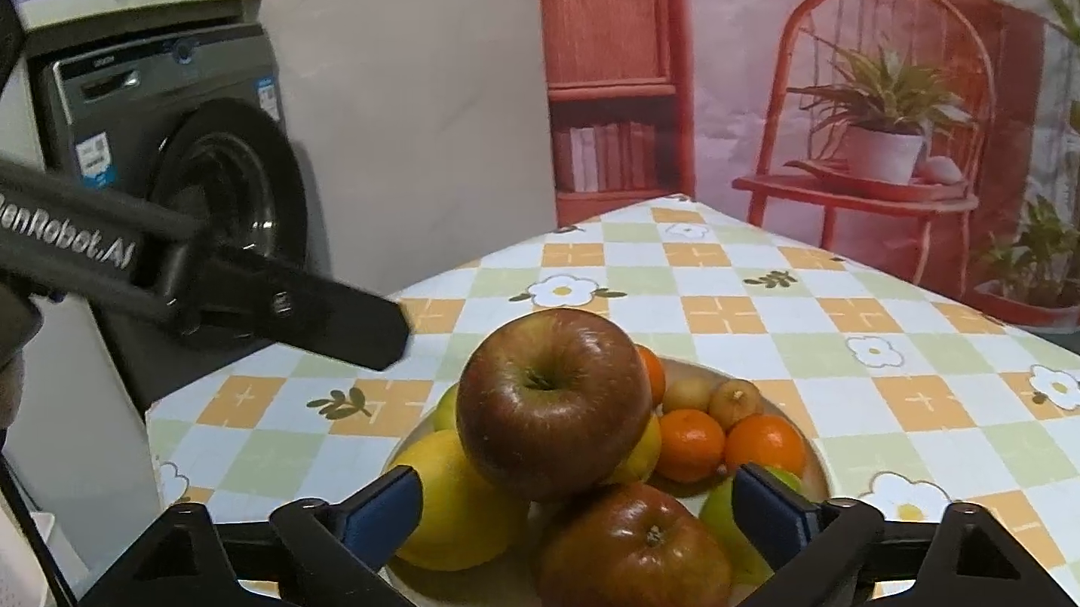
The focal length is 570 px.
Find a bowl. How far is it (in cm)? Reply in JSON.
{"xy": [496, 593], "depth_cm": 20.3}
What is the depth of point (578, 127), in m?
0.78
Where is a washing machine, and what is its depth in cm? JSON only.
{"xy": [173, 120], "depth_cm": 72.0}
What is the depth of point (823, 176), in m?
0.79
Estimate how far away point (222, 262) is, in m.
0.09
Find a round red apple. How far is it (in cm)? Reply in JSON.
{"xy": [555, 392], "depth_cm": 16.7}
